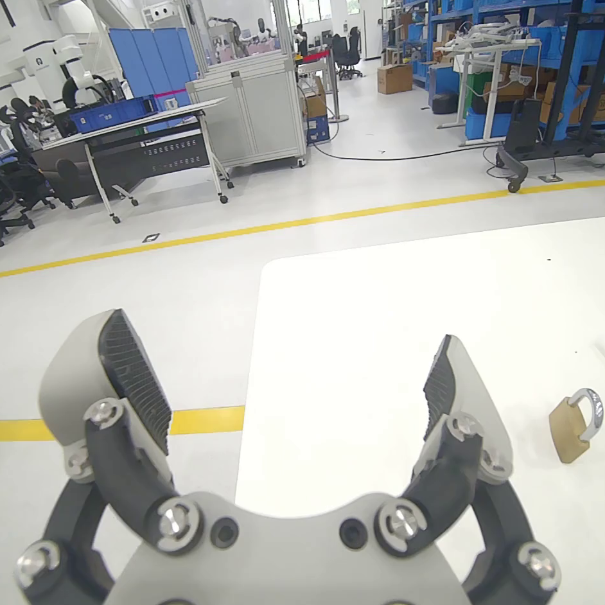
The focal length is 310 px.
Input: Where along the depth axis is the padlock, counting from the camera? A rough figure will do. Spell it out.
Output: Twenty-three centimetres
Input: Jaw opening for the padlock? A rough figure will do. Spell it out.
Output: Four centimetres
